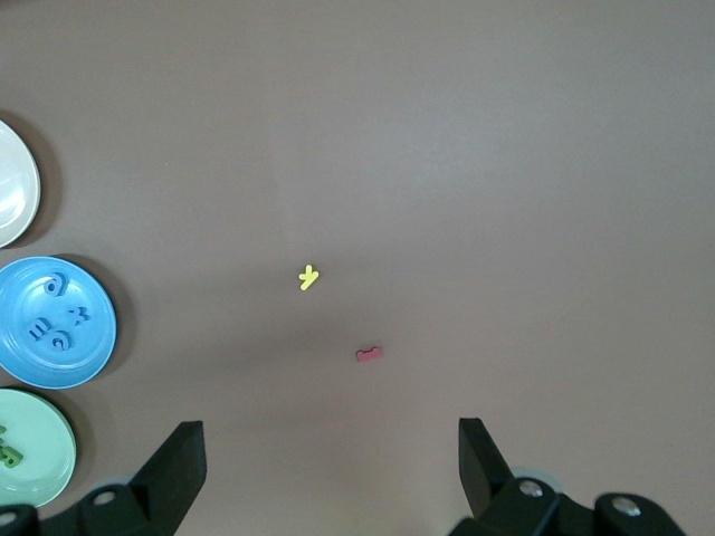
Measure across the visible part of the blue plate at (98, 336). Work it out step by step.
Real size: about 19.5 cm
Edges: (59, 258), (59, 389)
Apparent size = 389 - 258 = 131 px
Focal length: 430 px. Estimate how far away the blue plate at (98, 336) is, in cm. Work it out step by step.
Depth = focal length * real size / apparent size = 430 * 19.5 / 131 = 64.0 cm
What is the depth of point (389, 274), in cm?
62.1
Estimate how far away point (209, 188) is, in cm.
60.8
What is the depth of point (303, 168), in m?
0.601
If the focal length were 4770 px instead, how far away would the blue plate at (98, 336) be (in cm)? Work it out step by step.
Depth = focal length * real size / apparent size = 4770 * 19.5 / 131 = 710.0 cm
